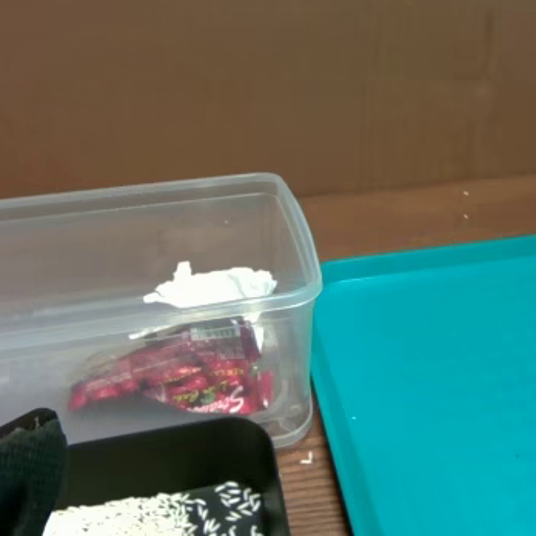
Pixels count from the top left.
How far must the jaws travel forward to reach the level of the teal tray seen at [487, 338], in inches?
9.5 in more.
Exercise: find the lateral displacement from the fingertips to the teal tray seen at [487, 338]. I need it in inches.
5.4 in right, more or less.
